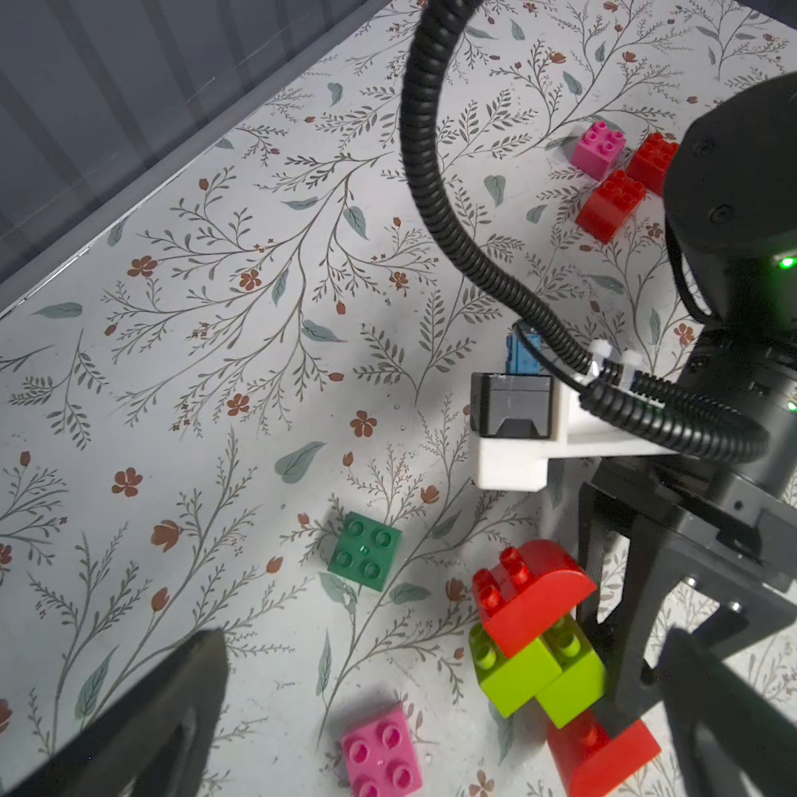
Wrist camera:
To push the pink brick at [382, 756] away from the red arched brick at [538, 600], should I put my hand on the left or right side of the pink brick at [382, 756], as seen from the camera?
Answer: right
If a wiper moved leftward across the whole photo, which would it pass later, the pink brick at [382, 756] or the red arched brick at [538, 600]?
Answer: the pink brick
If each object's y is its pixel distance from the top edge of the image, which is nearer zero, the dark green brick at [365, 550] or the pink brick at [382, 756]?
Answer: the dark green brick
